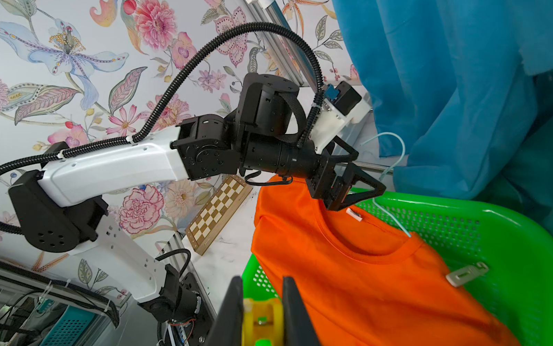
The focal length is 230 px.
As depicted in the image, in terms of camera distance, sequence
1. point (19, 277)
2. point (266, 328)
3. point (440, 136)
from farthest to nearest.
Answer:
point (19, 277)
point (440, 136)
point (266, 328)

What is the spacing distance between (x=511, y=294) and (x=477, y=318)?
0.067m

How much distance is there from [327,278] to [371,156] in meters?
0.287

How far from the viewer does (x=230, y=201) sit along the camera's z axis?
70.9cm

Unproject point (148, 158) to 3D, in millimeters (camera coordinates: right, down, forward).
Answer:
(-152, -17, 265)

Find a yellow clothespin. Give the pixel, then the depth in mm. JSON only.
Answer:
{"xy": [261, 320], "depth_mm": 84}

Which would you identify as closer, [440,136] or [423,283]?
[423,283]

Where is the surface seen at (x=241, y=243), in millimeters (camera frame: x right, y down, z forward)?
(-96, 174, 626)

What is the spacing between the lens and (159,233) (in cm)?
81.8

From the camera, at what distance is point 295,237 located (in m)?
0.432

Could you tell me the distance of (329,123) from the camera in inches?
12.20

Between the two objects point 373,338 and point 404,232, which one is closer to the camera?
point 373,338

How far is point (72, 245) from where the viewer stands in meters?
0.297

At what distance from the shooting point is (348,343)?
1.015ft

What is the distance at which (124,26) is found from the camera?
607mm

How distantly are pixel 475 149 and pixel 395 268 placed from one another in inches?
6.87

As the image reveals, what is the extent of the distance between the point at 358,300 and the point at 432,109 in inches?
11.95

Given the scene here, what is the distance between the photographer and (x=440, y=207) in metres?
0.319
